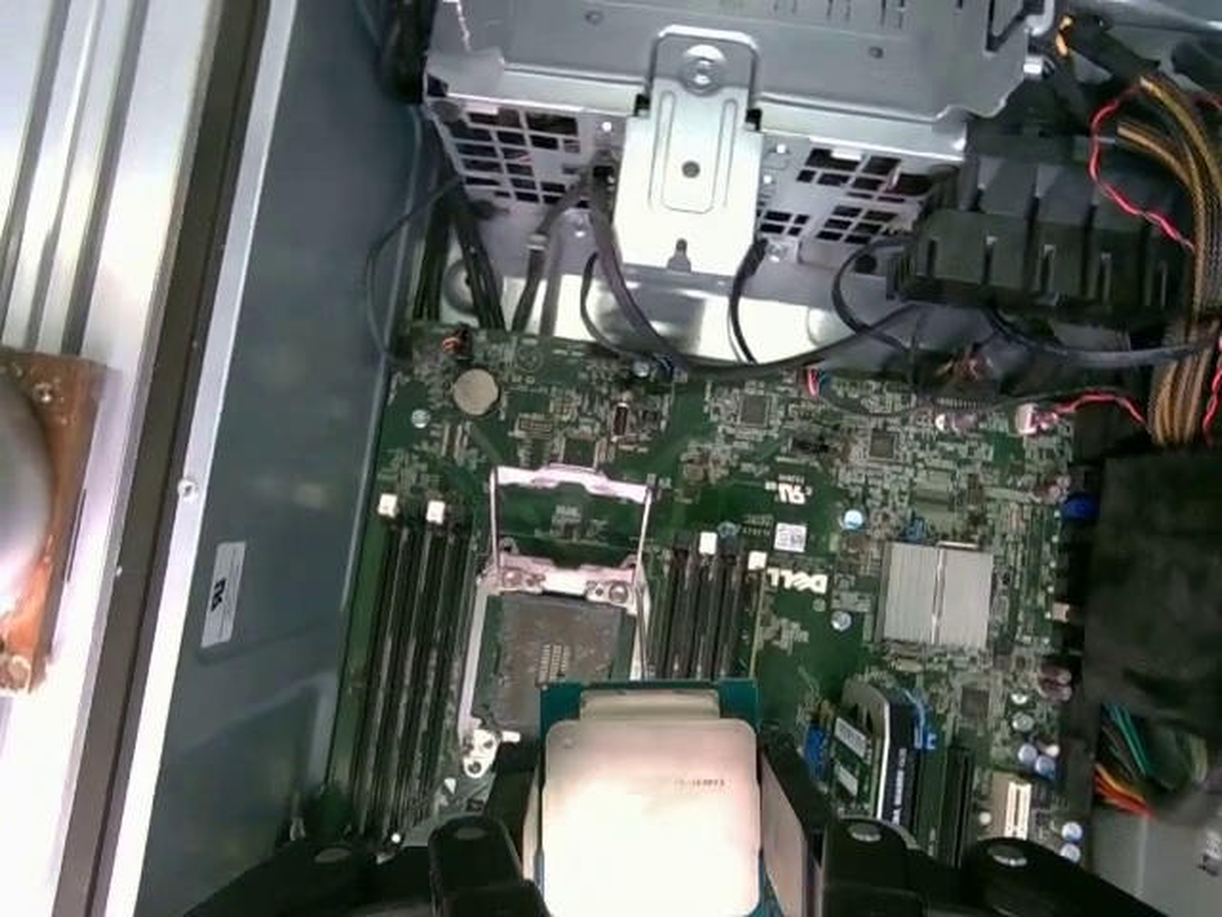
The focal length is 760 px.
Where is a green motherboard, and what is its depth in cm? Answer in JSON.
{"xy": [837, 553], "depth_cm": 33.1}
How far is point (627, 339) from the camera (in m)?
0.352
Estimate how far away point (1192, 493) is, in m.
0.259
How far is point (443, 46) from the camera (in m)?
0.267
